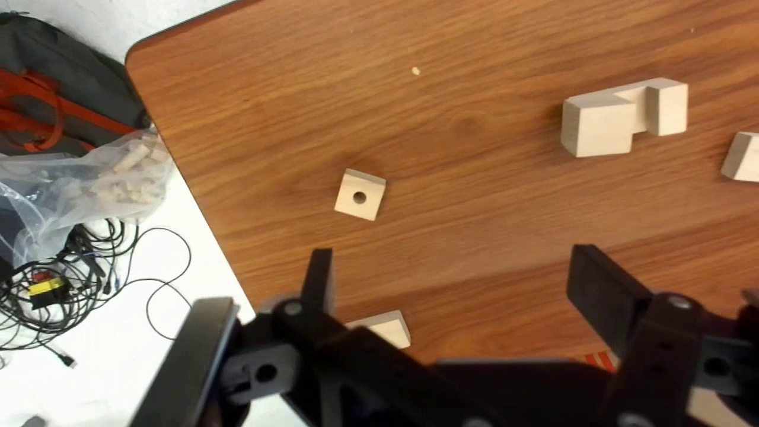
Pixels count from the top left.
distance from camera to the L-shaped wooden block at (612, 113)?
0.257 meters

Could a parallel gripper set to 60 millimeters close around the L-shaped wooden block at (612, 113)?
yep

